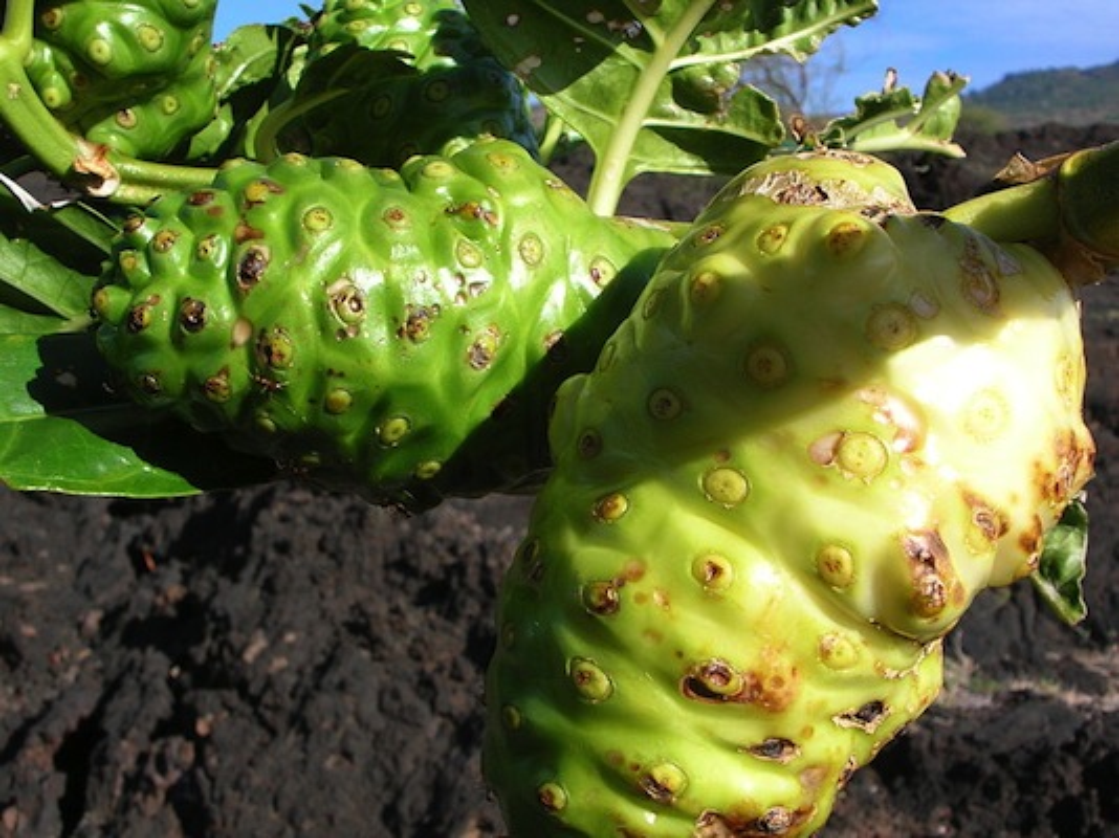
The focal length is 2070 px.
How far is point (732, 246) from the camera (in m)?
0.274
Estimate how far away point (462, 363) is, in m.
0.304
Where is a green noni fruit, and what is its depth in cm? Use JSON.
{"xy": [780, 508], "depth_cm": 26.3}
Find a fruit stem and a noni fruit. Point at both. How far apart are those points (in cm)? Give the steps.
Fruit stem: at (1013, 212), depth ≈ 27.3 cm
Noni fruit: at (371, 313), depth ≈ 29.8 cm
Gap in the image plane ≈ 8.8 cm
Depth gap = 29.8 − 27.3 = 2.5 cm
Straight-line distance = √(gap in the image plane² + depth gap²) = √(8.8² + 2.5²) = 9.1 cm
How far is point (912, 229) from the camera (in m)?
0.268
